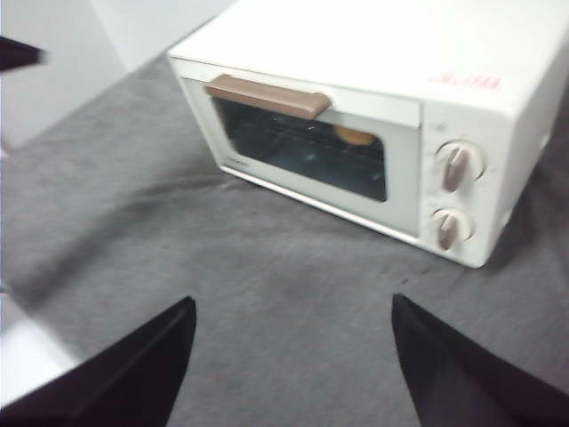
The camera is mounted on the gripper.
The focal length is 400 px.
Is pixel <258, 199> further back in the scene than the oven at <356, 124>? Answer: Yes
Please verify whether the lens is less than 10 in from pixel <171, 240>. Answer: No
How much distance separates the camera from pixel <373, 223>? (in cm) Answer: Roughly 44.1 cm.
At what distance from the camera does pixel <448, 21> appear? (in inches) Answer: Somewhere near 13.7 in.
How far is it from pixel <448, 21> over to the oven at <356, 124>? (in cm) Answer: Roughly 11.9 cm.
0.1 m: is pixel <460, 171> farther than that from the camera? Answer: Yes
